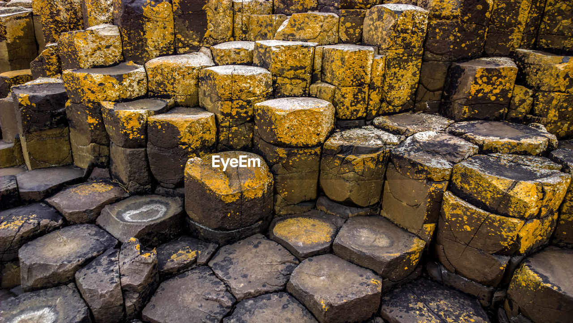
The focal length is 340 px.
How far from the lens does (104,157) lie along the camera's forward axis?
4.31 metres

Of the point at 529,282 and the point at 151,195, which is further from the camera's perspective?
the point at 151,195

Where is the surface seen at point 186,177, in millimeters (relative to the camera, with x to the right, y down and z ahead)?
(-1098, 171, 3670)

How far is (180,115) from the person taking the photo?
3855 mm

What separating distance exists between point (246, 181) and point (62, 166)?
279 centimetres

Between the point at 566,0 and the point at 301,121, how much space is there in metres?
3.22

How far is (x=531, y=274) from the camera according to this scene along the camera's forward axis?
2963mm

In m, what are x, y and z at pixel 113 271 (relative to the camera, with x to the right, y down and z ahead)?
(-1.60, 1.01, 3.11)

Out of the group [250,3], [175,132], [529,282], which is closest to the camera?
[529,282]

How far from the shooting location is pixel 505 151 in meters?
3.44

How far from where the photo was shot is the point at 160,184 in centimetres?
412

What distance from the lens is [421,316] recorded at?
10.2ft

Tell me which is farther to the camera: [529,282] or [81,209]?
[81,209]

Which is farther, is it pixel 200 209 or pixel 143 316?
pixel 200 209

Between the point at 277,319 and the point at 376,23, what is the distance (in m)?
3.50

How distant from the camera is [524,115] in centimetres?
392

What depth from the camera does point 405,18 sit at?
12.8 ft

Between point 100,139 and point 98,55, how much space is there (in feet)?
3.34

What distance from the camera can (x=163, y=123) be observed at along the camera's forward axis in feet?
12.1

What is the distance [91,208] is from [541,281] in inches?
177

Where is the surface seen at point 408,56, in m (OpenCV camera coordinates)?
(1.50, -1.29, 4.11)

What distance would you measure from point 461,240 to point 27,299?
4.07 meters

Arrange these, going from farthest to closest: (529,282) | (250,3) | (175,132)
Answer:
(250,3)
(175,132)
(529,282)
